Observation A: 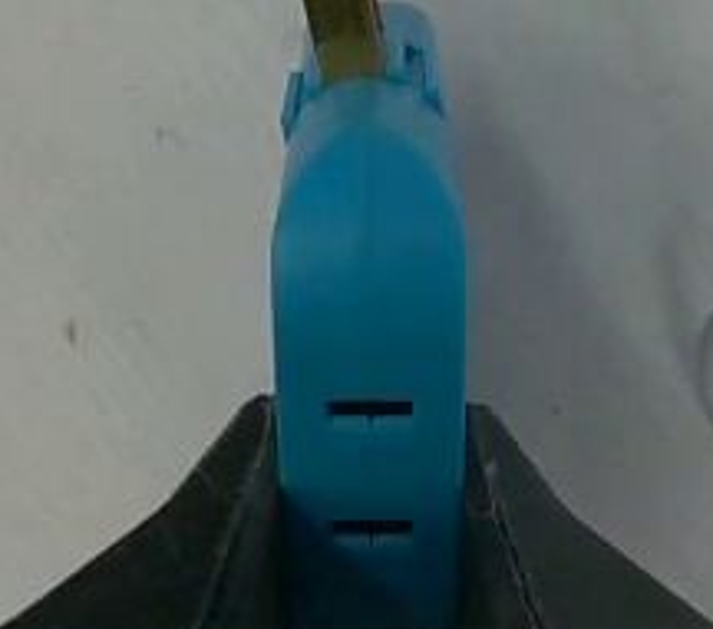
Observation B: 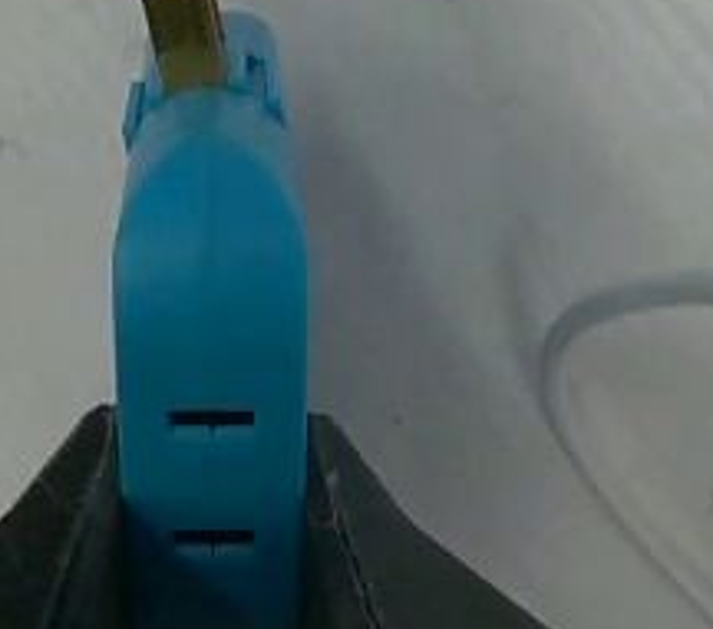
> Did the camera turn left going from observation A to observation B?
No.
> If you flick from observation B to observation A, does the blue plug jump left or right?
Right.
